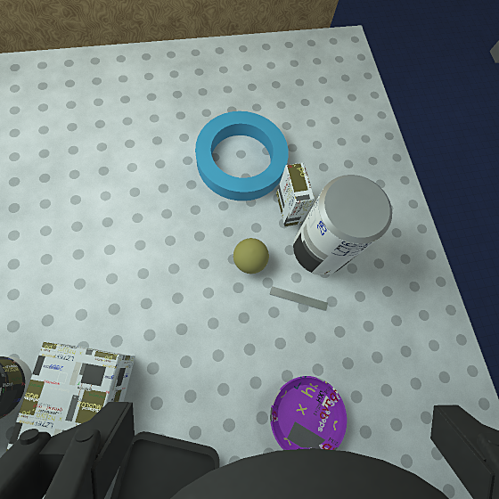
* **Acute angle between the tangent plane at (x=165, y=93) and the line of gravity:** 90°
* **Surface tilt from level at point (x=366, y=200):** 0°
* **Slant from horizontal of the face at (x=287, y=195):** 90°
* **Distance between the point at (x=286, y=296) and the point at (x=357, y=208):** 14 centimeters
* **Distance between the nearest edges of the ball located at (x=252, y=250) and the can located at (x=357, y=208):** 3 centimeters
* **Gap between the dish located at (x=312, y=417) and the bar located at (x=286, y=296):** 7 centimeters
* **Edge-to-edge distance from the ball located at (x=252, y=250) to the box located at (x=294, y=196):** 4 centimeters
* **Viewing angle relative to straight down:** 18°
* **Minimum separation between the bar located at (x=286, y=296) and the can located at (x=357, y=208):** 3 centimeters
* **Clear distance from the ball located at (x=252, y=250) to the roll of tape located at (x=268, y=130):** 6 centimeters
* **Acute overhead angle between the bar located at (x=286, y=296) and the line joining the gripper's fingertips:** 15°
